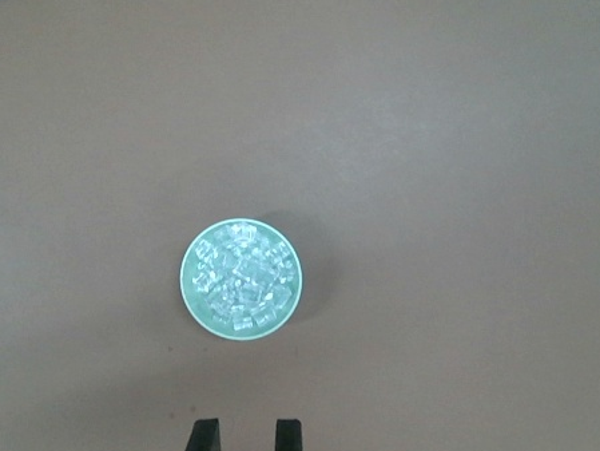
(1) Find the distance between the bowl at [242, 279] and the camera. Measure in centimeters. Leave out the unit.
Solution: 57.8
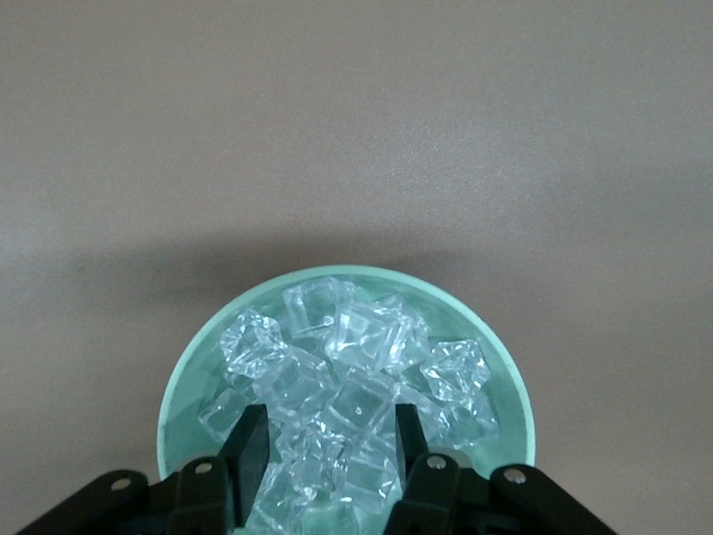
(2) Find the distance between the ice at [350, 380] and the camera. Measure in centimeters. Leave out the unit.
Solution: 17.1
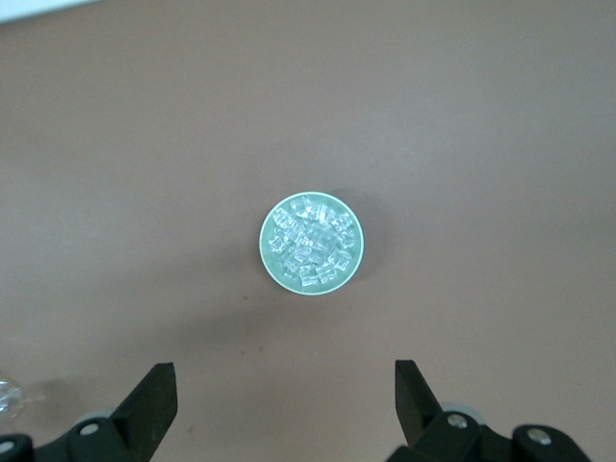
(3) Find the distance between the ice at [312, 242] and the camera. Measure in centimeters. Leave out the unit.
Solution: 49.7
